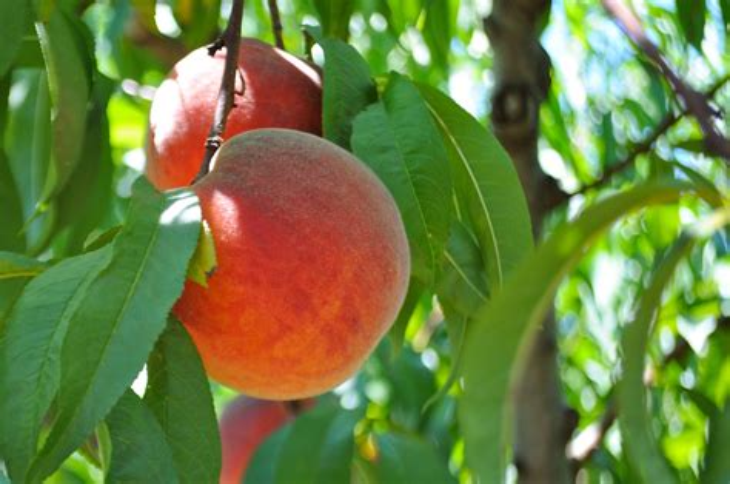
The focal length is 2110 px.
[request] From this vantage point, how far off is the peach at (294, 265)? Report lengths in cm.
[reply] 56.3 centimetres
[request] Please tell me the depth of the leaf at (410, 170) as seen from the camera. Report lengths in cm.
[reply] 61.0 centimetres
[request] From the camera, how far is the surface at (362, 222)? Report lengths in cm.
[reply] 57.9 centimetres
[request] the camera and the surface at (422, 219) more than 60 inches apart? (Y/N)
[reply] N
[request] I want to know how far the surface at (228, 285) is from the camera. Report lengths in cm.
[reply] 56.1 centimetres
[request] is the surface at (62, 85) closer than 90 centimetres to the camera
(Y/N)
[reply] Y
